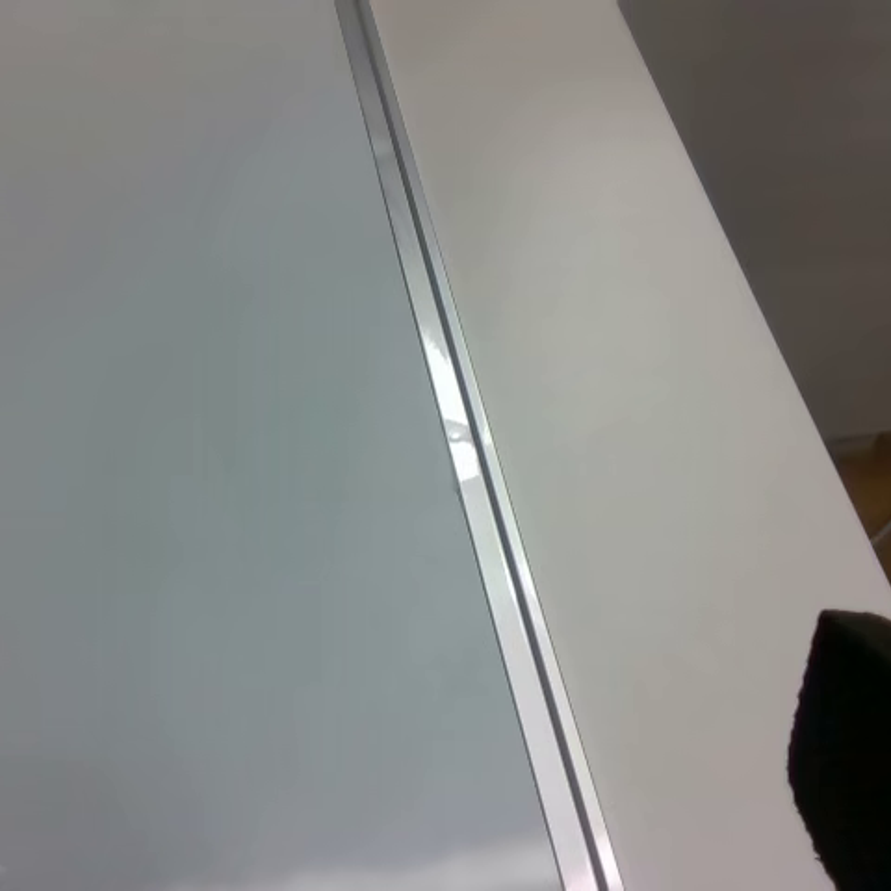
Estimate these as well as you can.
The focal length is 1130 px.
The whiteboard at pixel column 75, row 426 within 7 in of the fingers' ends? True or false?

false

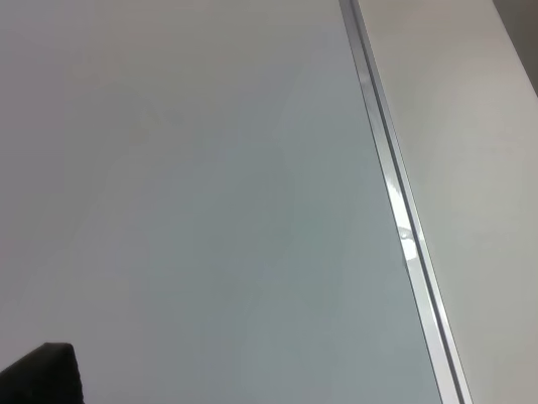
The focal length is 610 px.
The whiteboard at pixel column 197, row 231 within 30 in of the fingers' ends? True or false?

true

